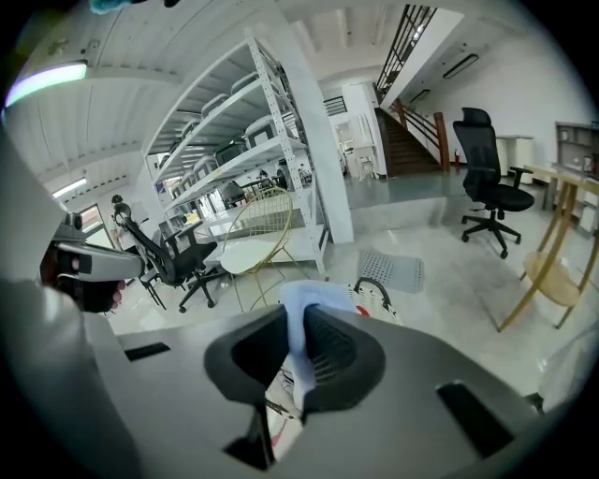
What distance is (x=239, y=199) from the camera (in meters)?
3.081

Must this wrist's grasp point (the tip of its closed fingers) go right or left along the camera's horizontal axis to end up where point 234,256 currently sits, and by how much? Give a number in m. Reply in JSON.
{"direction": "left", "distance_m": 0.361}

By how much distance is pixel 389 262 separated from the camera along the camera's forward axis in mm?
963

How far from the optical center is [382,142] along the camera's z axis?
227.1cm

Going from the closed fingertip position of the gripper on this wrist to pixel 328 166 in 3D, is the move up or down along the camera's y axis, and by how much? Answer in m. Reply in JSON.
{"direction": "up", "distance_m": 0.662}

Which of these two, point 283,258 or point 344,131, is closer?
point 283,258

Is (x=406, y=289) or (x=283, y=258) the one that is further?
(x=283, y=258)

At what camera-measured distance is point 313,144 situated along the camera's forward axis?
1083mm

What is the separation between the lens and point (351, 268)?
1055 mm

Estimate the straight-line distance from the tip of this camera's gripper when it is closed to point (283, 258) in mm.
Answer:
1089

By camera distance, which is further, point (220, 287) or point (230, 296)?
point (220, 287)

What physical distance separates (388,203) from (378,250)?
527mm

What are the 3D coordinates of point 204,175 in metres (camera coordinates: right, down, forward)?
(-0.937, -0.605, 1.167)

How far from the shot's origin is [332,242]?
1506mm

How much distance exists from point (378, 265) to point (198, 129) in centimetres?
176.9

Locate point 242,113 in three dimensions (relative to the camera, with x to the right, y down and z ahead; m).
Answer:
(-0.477, -1.034, 0.909)

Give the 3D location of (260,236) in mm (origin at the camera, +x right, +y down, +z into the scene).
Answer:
(-527, -9, 1852)

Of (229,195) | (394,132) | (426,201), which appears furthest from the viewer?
(394,132)

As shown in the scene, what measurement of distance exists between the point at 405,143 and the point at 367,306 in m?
4.555

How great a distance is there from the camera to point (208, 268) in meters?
1.592

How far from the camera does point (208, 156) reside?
110.6cm

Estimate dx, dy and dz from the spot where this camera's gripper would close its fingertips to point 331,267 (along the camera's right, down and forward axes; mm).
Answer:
(275, 201, 1048)

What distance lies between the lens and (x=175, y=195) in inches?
57.18

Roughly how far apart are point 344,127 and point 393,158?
12.535 ft

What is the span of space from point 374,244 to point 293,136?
1201 millimetres

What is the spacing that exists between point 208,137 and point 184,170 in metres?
0.901

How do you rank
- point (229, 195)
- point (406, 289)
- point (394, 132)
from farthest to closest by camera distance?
point (394, 132) > point (229, 195) > point (406, 289)
